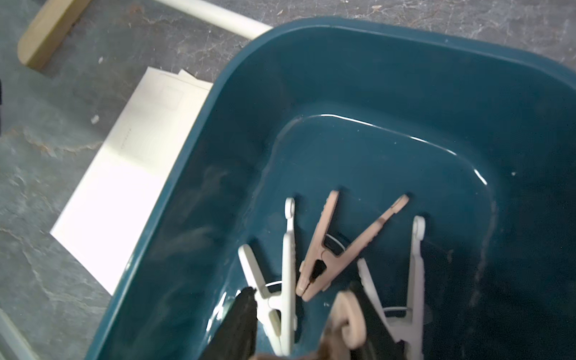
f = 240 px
Depth reading at the spot at (213,332), in mm? No need to be exact. Reply in plain English.

Roughly 156 mm.

I'm trying to tell which is farther from the camera, the spot at (102,331) or the spot at (461,124). Reply in plain English.

That would be the spot at (461,124).

So how far away from us is the spot at (376,275) in this picture, in mm? No need to be exact. Reply in plain English.

140 mm, roughly.

I'm trying to tell which is farther from the camera, the spot at (275,254) or the spot at (92,294). Reply in plain English.

The spot at (92,294) is further.

What's the distance from my viewpoint to the spot at (463,320), in mm? No need to be exact. Reply in plain English.

I'd say 124 mm.

Between the spot at (275,254) and the spot at (102,331), how far is it, in mm? No need to be exact. Reply in plain English.

Best guess: 86 mm.

